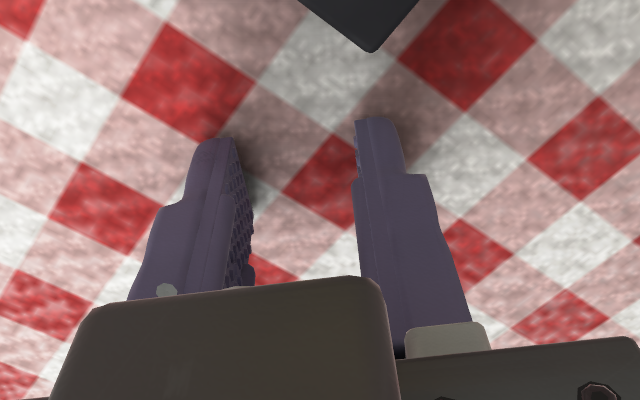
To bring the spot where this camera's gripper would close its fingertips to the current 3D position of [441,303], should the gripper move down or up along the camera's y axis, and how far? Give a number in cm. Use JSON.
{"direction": "down", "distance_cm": 2.5}

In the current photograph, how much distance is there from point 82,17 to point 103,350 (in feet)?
0.347

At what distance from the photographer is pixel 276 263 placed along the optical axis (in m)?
0.181

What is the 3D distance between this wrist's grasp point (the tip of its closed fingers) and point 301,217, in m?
0.018

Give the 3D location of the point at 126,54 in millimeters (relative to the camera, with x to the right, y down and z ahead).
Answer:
(-48, -36, 139)

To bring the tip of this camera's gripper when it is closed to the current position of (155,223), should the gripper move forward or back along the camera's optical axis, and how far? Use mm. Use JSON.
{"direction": "back", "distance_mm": 36}

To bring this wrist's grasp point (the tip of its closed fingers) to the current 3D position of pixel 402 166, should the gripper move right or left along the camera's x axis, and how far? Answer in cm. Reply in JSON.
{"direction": "right", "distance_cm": 2.4}

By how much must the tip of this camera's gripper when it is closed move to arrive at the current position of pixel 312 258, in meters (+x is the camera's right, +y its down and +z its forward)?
(0.003, 0.027, 0.022)

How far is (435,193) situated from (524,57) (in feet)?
0.148

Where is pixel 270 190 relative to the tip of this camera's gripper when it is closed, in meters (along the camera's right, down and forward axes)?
(-0.009, 0.006, 0.006)

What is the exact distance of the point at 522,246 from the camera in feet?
0.584

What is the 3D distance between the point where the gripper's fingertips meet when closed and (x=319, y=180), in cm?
0.7

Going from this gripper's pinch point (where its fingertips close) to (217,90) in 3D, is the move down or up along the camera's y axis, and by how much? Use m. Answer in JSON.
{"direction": "up", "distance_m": 0.020}

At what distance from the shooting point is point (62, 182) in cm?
16.1

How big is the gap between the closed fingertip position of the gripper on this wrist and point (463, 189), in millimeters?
48

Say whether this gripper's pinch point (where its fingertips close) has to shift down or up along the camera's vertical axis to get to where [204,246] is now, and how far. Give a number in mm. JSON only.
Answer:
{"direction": "down", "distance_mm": 18}

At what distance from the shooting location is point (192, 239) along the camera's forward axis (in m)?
0.115

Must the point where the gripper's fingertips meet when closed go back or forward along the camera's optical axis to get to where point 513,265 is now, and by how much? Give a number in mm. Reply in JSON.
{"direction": "forward", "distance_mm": 25}

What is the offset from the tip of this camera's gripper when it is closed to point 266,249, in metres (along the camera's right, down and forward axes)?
(-0.012, 0.024, 0.019)

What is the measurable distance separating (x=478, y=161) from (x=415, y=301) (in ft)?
0.253
